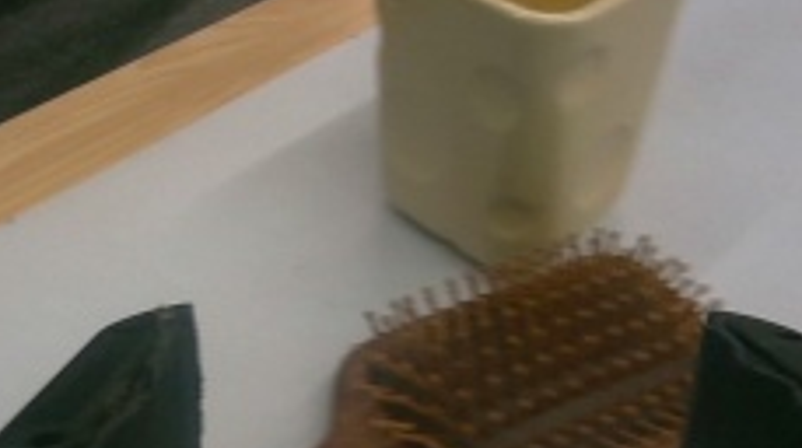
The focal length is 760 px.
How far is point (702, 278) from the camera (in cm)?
29.5
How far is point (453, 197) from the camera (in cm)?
28.0
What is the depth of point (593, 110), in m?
0.245
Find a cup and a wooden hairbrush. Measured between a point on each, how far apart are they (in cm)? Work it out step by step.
Cup: at (485, 5), depth ≈ 21.9 cm
Wooden hairbrush: at (513, 393), depth ≈ 22.7 cm
Gap across the image ≈ 11.3 cm
Depth gap = 22.7 − 21.9 = 0.8 cm
Distance = √(gap across the image² + depth gap²) = √(11.3² + 0.8²) = 11.3 cm
